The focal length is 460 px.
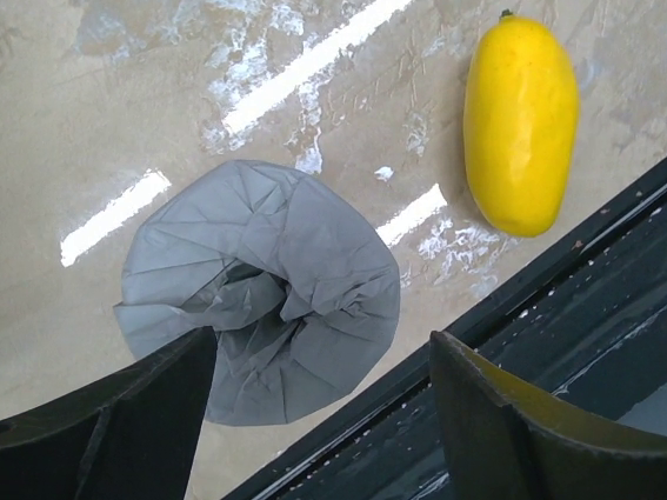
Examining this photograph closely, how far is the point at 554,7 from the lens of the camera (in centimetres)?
28.0

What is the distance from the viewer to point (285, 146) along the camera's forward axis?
0.911 ft

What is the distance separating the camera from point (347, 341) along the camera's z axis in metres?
0.17

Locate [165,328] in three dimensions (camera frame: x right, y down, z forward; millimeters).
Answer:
(-61, 29, 166)

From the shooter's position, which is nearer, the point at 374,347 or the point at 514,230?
the point at 374,347

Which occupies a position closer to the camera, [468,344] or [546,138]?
[546,138]

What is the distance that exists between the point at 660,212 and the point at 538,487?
0.31 meters

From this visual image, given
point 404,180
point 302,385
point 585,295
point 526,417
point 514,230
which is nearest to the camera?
point 526,417

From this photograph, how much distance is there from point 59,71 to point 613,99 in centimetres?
33.6

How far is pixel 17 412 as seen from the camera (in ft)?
0.94

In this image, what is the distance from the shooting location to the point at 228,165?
0.17 metres

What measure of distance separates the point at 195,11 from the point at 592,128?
25.5 cm

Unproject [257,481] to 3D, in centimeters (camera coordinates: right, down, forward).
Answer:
(-5.2, 15.9, 30.9)

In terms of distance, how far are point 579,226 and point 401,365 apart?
152mm

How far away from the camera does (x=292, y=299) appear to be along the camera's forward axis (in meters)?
0.17

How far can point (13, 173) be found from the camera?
0.873ft

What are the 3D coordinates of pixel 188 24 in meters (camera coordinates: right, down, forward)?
(-0.082, -0.128, 0.263)

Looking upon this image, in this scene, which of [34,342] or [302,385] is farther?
[34,342]

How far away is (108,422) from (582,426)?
7.9cm

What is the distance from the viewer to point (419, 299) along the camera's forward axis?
300mm

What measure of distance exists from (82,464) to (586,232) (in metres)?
0.32

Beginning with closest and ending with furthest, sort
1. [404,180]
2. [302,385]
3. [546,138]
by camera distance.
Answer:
[302,385]
[546,138]
[404,180]

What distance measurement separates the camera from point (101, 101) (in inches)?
10.42
